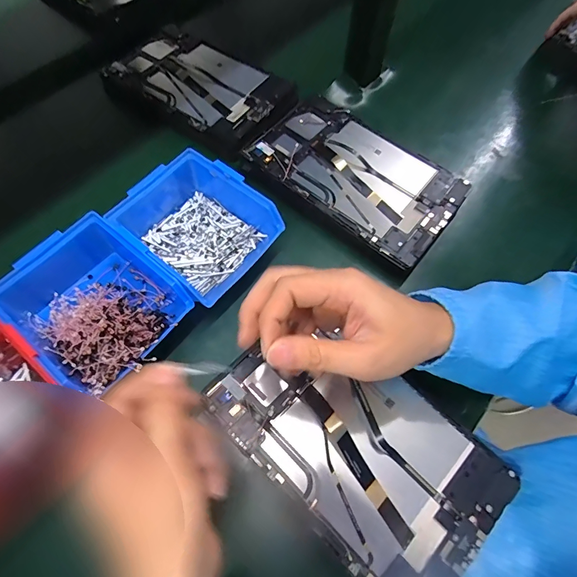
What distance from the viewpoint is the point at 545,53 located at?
557 millimetres

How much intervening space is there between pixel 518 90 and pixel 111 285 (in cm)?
65.4

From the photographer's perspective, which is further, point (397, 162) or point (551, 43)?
point (551, 43)

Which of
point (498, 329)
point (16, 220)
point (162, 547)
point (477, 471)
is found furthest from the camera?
point (16, 220)

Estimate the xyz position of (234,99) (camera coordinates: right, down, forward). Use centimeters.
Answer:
(-7.4, -25.8, 51.9)

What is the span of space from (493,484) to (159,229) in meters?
0.41

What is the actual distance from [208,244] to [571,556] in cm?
41.5

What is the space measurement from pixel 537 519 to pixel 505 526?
0.03 metres

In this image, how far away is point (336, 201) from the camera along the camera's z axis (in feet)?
1.43

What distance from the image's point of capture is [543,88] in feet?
1.92

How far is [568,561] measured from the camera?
282 millimetres

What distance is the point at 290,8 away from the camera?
2.769 feet

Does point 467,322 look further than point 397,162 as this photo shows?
No

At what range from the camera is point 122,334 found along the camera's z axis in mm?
344

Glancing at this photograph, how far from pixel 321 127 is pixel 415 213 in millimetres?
165

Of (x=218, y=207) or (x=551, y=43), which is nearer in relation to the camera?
(x=218, y=207)

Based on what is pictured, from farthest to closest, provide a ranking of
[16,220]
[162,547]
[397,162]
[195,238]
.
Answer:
[16,220]
[397,162]
[195,238]
[162,547]

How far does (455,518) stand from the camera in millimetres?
305

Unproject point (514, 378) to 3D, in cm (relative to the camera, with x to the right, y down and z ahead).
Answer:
(19.1, 7.6, 32.1)

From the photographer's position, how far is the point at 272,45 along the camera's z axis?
3.079 ft

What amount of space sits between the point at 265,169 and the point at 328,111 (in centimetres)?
12.5

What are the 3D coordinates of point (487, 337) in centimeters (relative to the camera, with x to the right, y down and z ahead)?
(14.9, 3.7, 28.5)

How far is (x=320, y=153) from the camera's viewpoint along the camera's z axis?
0.47 meters
